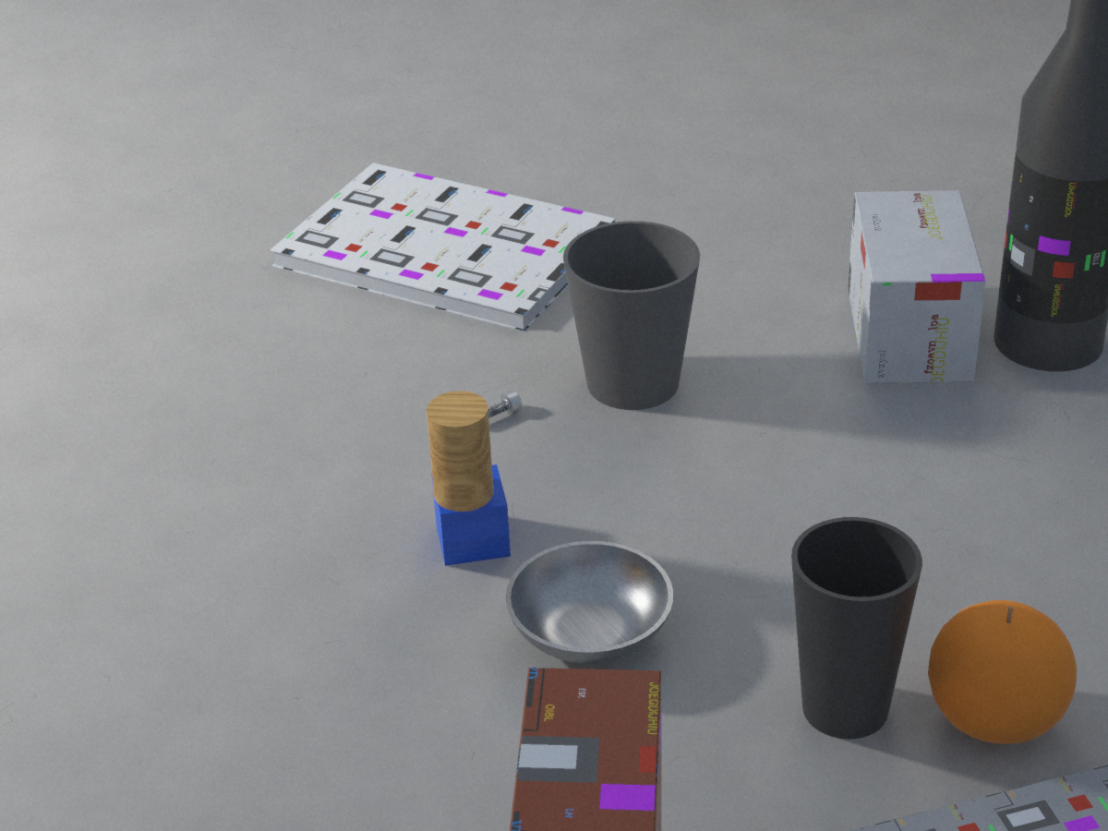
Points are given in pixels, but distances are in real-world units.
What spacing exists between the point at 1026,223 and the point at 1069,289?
54 millimetres

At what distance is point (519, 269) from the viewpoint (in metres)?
1.453

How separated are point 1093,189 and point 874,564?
1.153ft

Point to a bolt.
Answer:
(506,404)

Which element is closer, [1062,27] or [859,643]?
[859,643]

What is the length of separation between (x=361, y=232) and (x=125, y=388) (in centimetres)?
23.7

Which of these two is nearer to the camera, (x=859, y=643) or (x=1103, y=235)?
(x=859, y=643)

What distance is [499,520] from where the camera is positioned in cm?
119.0

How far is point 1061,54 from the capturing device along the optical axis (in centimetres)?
124.0

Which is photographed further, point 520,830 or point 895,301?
point 895,301

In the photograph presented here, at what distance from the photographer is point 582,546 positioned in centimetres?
117.1

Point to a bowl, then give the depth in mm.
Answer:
[589, 601], 1166 mm

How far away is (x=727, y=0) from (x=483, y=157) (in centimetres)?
37.3

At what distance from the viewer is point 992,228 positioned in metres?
1.506

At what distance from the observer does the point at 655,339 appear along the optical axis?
1.288m

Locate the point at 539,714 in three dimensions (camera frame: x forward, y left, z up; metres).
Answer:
(0.813, 0.006, -0.125)

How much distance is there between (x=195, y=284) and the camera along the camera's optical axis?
1.479m

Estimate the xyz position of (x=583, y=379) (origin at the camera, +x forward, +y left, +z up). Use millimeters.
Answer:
(1360, -20, 25)

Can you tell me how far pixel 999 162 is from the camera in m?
1.589
